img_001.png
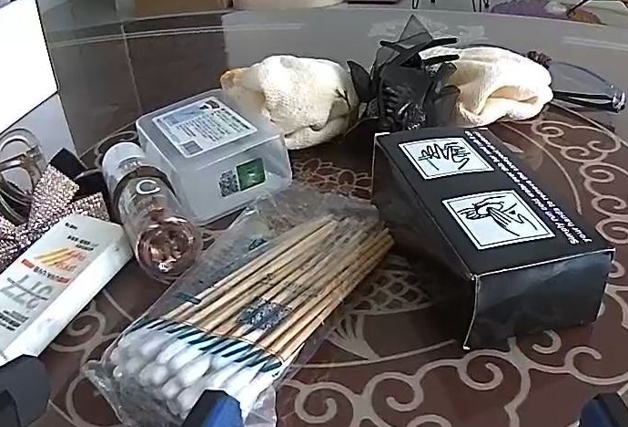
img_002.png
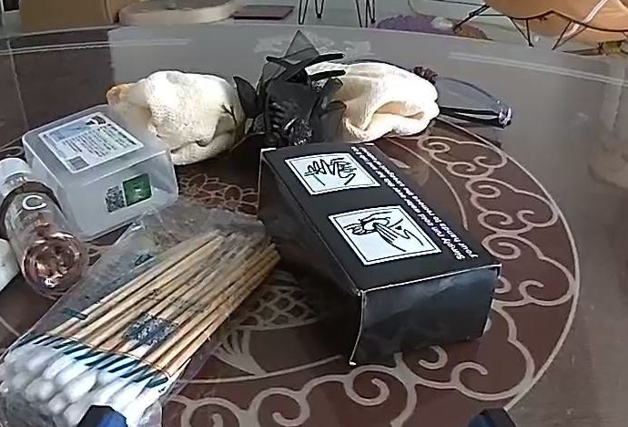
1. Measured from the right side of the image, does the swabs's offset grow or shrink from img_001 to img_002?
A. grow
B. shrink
A
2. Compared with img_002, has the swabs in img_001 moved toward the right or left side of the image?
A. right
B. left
A
